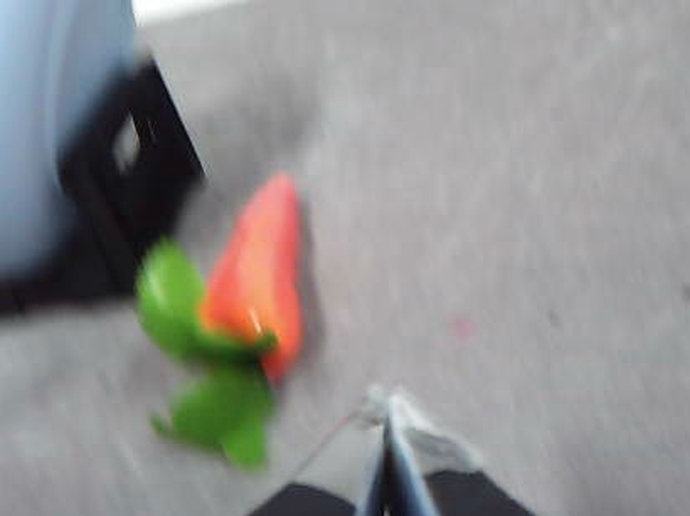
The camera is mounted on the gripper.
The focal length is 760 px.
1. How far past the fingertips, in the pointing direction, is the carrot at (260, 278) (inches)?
around 7.1 in
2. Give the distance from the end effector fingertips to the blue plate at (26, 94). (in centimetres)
around 23.3 cm
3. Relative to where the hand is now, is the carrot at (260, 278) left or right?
left
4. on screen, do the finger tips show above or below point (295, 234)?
below
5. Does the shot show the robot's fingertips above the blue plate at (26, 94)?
no
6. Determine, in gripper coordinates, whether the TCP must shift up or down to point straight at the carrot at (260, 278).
down
